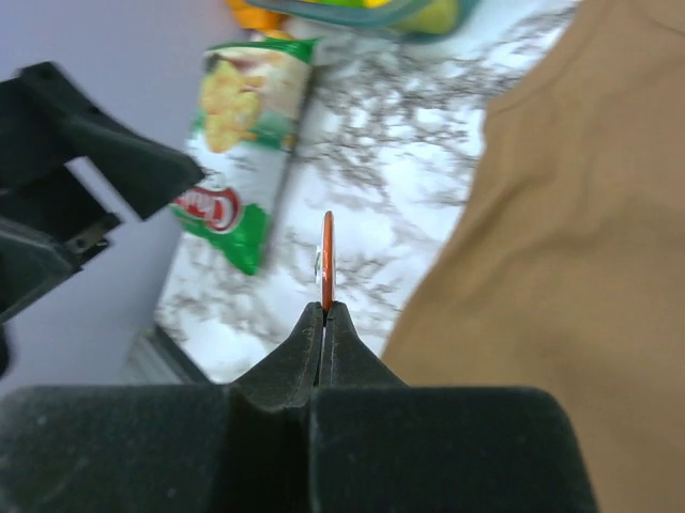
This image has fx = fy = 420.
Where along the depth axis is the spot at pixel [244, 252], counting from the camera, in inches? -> 19.1 in
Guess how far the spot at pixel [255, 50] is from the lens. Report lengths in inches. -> 18.0 in
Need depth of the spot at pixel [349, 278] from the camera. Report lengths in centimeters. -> 41.8 cm
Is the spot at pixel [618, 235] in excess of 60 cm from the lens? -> nope
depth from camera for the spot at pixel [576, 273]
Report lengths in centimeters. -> 27.8 cm
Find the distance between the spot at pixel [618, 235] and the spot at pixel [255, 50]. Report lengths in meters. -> 0.395 m
